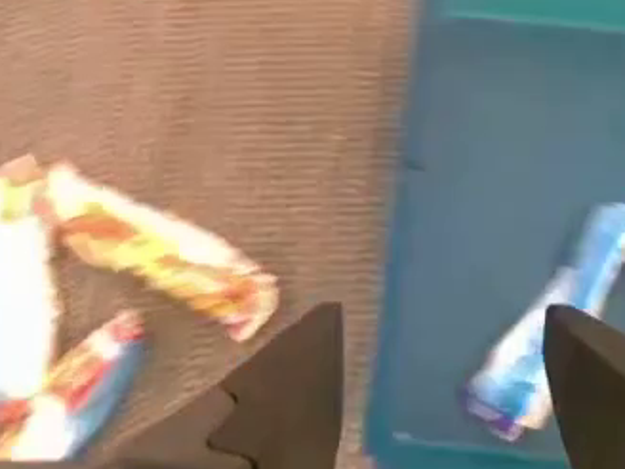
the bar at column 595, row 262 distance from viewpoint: 272 millimeters.
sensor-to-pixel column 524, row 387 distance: 275 millimeters.
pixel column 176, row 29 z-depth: 366 millimeters.
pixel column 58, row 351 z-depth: 329 millimeters.
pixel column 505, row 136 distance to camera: 326 millimeters.
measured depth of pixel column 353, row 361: 310 millimeters.
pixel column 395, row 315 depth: 313 millimeters.
